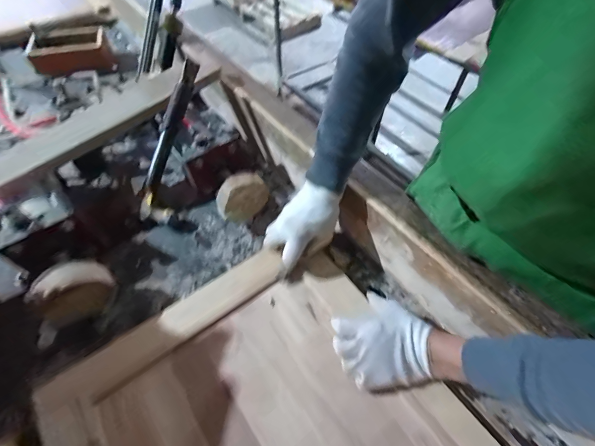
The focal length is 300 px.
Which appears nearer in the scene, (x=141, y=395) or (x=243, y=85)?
(x=141, y=395)

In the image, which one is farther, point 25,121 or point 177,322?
point 25,121

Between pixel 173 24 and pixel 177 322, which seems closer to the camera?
pixel 177 322

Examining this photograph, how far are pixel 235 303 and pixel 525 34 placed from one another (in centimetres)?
44.2

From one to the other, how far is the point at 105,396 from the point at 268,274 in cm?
26.2

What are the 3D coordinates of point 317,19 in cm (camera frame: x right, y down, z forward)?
(15.6, -162.1, 239.9)

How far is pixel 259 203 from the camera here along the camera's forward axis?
0.558 metres

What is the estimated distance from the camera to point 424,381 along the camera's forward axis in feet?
1.316

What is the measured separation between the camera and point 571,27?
164mm

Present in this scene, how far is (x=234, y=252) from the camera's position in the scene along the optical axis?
538 mm

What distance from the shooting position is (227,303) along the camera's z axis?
0.465 meters

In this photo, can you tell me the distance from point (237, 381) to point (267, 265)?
171mm

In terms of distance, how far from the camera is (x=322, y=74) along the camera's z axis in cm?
206.2

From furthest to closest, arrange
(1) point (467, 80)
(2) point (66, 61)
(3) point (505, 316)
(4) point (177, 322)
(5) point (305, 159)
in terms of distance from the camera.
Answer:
(1) point (467, 80) > (2) point (66, 61) > (5) point (305, 159) > (4) point (177, 322) > (3) point (505, 316)

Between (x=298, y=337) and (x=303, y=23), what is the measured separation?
2.559 m

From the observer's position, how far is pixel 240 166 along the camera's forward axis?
66.2 cm

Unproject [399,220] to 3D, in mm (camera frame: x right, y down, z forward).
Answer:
(149, -4, 439)

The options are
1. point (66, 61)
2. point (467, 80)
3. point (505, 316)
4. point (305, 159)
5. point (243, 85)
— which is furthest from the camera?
point (467, 80)

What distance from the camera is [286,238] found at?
0.455 meters

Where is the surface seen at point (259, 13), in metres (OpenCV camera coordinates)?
(-0.298, -1.627, 2.340)

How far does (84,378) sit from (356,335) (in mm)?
355

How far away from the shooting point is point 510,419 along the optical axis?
39.9 cm

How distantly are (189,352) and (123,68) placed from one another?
899mm
